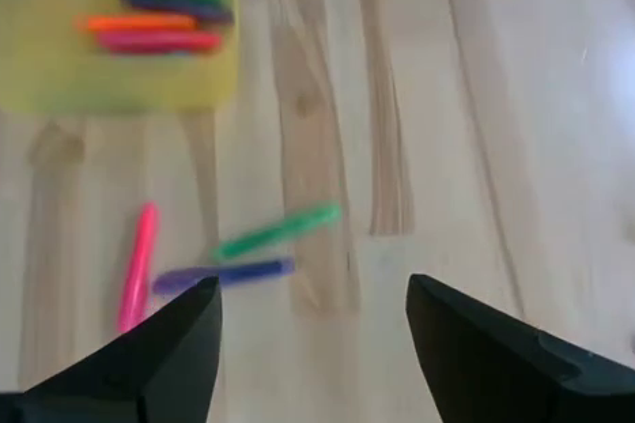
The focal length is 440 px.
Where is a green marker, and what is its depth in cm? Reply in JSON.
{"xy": [309, 219], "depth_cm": 29.1}
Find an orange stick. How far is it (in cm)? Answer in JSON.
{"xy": [150, 21], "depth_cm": 32.1}
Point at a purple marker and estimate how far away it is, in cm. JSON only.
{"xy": [252, 274], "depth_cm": 28.1}
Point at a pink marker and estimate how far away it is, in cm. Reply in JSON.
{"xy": [135, 297], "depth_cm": 27.5}
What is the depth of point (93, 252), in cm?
28.5
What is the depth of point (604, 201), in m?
0.30
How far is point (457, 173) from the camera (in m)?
0.30
